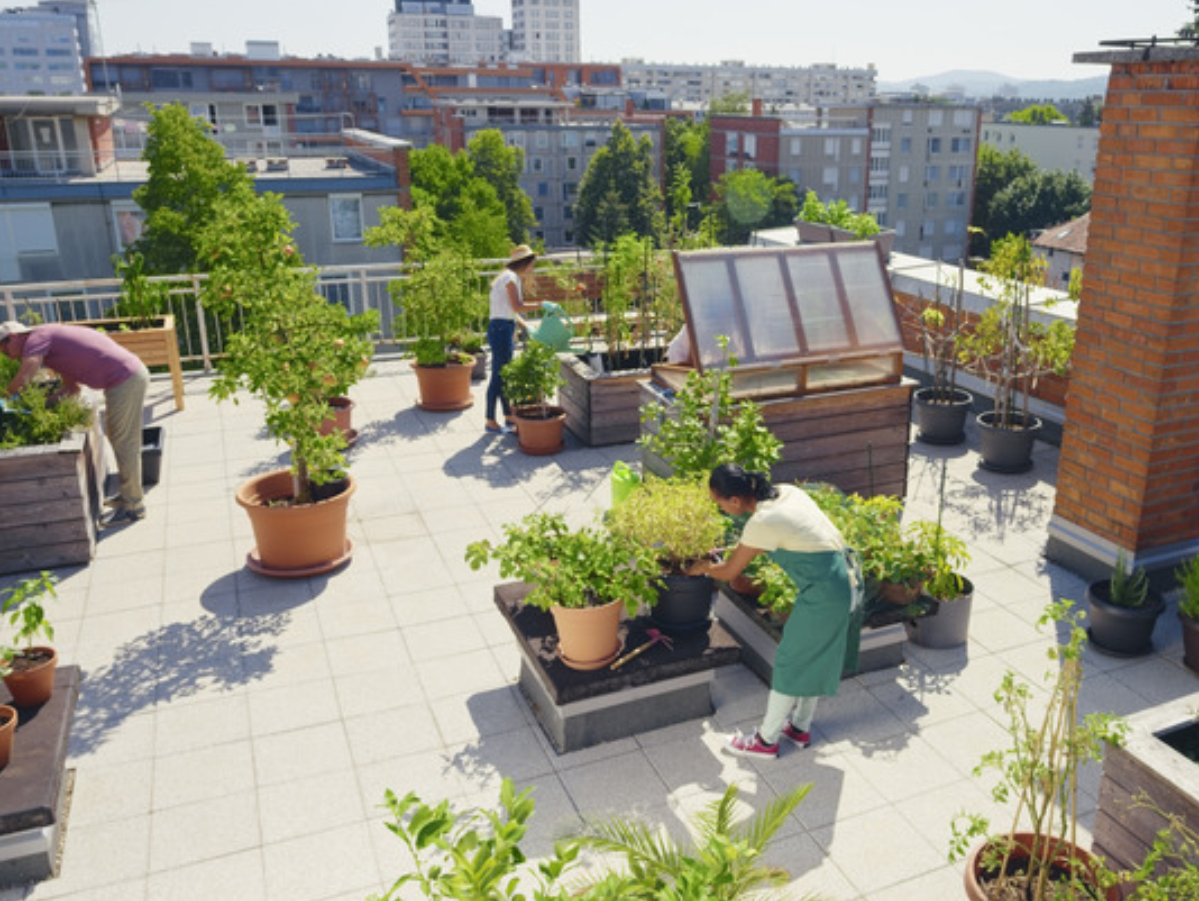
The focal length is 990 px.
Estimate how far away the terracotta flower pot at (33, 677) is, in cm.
445.7
